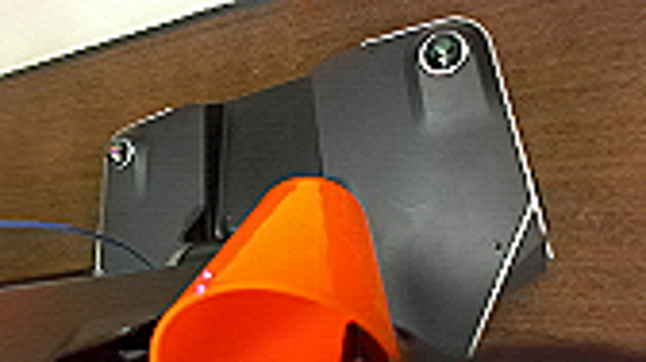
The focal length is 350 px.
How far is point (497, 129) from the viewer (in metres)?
0.383

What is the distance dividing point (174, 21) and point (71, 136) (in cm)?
40.8

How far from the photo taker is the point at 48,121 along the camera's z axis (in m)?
0.949

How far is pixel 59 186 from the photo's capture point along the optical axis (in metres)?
0.922

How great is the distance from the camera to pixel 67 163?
3.013 ft

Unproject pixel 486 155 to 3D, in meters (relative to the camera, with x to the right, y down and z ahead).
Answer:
(0.181, -0.027, 0.383)

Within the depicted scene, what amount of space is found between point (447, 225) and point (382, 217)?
7.3 cm

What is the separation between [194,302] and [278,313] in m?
0.048

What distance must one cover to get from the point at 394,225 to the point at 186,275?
0.787 feet

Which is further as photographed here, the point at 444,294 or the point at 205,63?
the point at 205,63

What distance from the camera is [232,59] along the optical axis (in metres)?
0.749

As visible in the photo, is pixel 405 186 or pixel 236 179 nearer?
pixel 405 186

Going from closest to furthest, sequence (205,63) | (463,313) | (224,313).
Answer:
(224,313) < (463,313) < (205,63)

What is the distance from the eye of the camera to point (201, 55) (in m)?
0.794

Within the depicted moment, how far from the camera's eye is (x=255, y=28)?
74.8 centimetres

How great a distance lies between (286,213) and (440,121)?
1.041 feet

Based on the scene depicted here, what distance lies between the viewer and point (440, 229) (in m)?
0.384

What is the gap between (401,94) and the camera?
1.417 feet

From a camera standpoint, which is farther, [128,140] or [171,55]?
[171,55]

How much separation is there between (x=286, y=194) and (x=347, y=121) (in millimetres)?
305

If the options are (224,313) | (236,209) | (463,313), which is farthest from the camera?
(236,209)

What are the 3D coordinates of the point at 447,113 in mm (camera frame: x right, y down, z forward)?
(147, -79, 407)

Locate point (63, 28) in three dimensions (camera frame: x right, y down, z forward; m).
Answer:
(-0.698, -0.411, 0.936)
